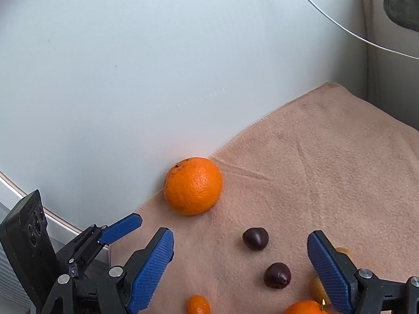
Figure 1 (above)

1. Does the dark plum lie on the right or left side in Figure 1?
right
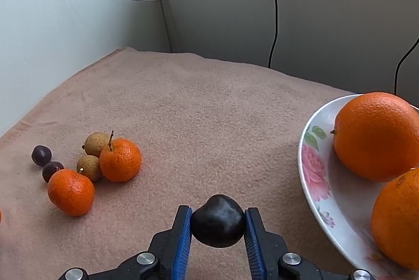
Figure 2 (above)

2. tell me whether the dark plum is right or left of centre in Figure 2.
left
